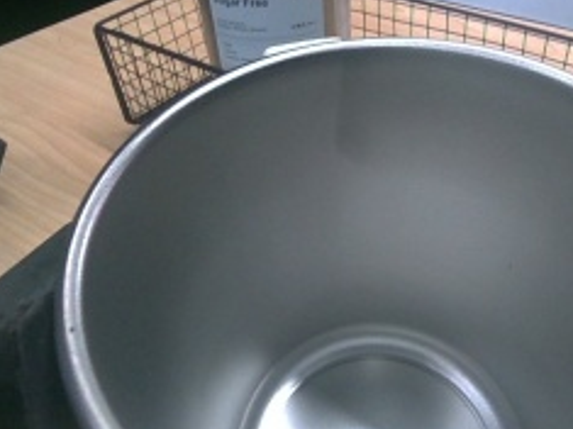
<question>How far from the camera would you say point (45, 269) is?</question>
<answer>2.9 in</answer>
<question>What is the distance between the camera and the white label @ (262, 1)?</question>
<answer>10.5 in</answer>
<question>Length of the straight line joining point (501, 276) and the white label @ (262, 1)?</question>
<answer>8.3 in</answer>
